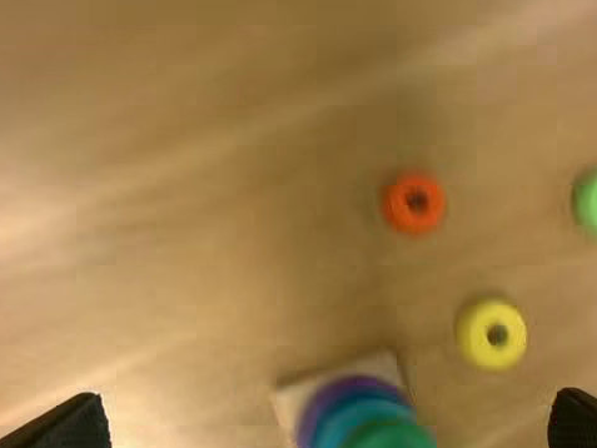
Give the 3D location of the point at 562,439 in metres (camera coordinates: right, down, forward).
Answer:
(0.043, 0.036, 0.077)

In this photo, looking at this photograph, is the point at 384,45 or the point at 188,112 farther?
the point at 384,45

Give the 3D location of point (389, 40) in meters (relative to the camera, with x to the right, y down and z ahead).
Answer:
(0.069, -0.138, 0.369)

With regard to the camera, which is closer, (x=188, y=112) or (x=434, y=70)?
(x=188, y=112)

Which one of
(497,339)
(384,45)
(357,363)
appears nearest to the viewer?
(357,363)

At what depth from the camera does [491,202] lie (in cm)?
36.5

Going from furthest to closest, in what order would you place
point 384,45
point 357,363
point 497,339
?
point 384,45, point 497,339, point 357,363

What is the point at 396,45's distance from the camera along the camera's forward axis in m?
0.369

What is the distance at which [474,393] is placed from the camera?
1.134 ft

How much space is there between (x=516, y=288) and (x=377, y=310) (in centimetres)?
11.0

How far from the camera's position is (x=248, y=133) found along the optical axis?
0.346 metres

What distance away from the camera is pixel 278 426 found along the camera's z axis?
32.5cm

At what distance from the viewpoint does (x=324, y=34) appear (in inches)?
14.27

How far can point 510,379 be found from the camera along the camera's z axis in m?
0.351

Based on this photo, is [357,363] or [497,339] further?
[497,339]

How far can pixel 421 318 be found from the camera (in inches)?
13.67

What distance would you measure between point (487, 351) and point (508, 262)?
73 mm

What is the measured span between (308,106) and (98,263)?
178 millimetres

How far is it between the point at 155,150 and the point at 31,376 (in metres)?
0.164

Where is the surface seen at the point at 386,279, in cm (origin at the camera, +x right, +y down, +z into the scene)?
(6.3, 4.0, 34.7)

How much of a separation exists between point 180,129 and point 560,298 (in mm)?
307

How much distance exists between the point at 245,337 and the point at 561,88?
31.3cm

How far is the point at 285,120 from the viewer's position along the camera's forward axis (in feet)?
1.151
